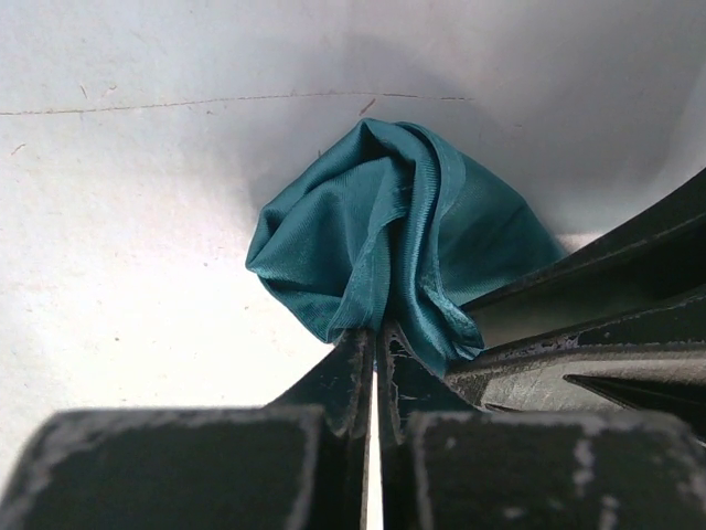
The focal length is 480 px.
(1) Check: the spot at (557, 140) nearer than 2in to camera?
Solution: No.
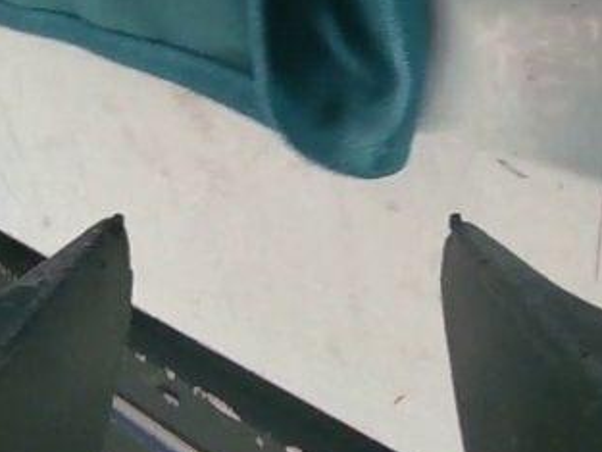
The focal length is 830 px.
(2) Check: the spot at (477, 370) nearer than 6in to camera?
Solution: Yes.
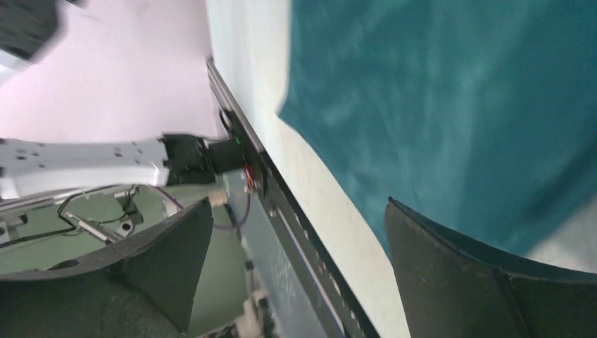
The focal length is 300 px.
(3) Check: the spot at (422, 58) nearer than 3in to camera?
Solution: No.
